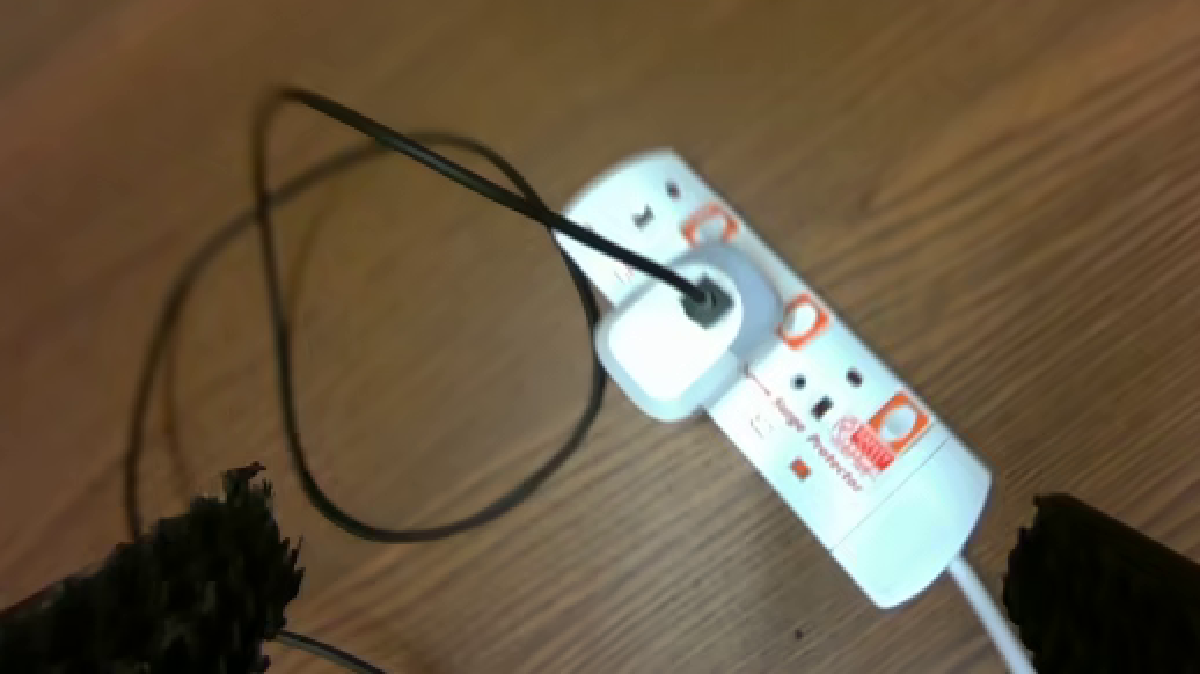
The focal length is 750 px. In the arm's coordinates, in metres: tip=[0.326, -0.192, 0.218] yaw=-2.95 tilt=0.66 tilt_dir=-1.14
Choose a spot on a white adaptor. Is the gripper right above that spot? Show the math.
White adaptor: at (869, 469)
Where the gripper would land: (764, 453)
Gap right in the picture ~ 0.039 m
Gap up in the picture ~ -0.005 m
Picture right, in the arm's axes = (cos(yaw), sin(yaw)) = (cos(-2.95), sin(-2.95)) = (-0.982, -0.190)
Picture up, in the arm's axes = (-sin(yaw), cos(yaw)) = (0.190, -0.982)
Move = gap right * picture right + gap up * picture up = 0.039 * (-0.982, -0.190) + (-0.005) * (0.190, -0.982) = (-0.039, -0.002) m
New position = tip + move = (0.326, -0.192) + (-0.039, -0.002) = (0.287, -0.194) m
Distance to move = sqrt((-0.039)**2 + (-0.002)**2) = 0.039 m
Lined up (within 0.02 m)? 0.039 >= 0.02, so no
